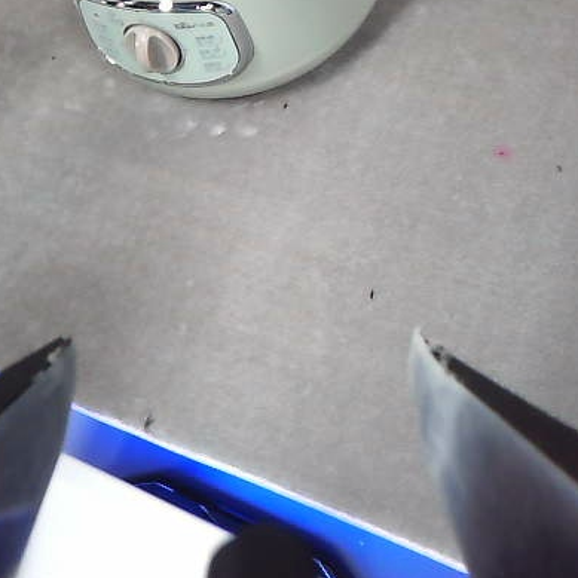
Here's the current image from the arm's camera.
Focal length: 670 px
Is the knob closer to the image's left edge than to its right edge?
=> yes
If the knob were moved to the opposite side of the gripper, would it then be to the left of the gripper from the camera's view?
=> no
